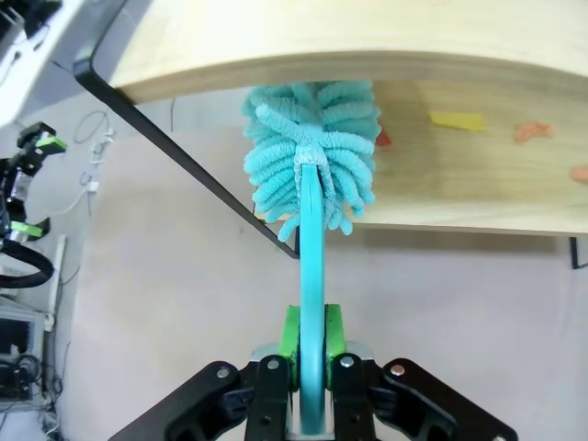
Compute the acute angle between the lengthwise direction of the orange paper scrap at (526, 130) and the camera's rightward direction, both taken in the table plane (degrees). approx. 10 deg
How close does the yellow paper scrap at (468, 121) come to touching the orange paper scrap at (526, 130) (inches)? approx. 1.2 inches
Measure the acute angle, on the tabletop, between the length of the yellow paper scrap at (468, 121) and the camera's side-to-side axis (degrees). approx. 6 deg
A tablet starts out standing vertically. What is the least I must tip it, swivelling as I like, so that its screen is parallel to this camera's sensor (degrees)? approx. 68 deg
